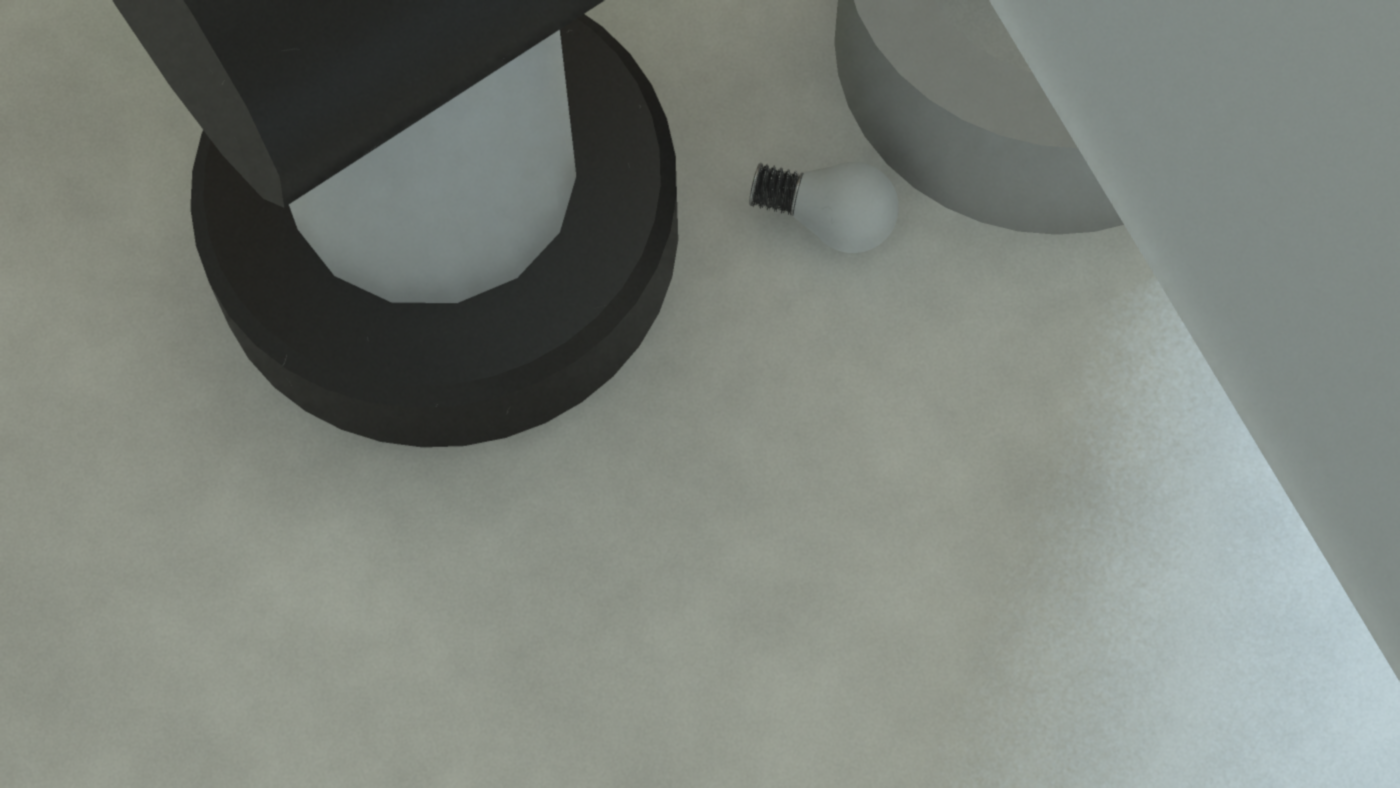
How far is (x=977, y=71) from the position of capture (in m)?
0.60

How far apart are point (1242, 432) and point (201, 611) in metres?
0.26

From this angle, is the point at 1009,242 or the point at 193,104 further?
the point at 1009,242

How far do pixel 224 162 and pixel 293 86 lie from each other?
0.17 m

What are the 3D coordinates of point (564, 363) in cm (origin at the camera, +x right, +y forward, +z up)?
(-3.3, 59.2, 0.7)

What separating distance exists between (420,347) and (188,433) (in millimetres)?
72

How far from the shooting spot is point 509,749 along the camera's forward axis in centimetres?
58.9

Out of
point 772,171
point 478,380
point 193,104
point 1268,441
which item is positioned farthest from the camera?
point 772,171

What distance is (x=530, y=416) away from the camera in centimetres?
60.8

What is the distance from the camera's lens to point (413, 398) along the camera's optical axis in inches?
23.14

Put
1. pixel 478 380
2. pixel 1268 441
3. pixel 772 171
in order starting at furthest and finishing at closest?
pixel 772 171 > pixel 478 380 > pixel 1268 441

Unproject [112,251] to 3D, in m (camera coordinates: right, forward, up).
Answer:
(-0.153, 0.639, 0.037)

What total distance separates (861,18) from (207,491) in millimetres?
201

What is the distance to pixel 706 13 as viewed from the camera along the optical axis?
665 mm

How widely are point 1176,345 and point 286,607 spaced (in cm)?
23.4

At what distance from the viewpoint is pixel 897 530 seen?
60.9 centimetres

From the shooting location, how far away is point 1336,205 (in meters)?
0.13

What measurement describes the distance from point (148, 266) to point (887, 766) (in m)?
0.23

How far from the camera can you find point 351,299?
595 millimetres

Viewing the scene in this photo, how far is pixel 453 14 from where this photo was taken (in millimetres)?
462

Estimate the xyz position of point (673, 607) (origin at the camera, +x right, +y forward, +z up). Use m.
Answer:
(-0.007, 0.602, -0.052)

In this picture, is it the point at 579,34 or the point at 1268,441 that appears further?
the point at 579,34

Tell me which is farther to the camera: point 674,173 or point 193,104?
point 674,173
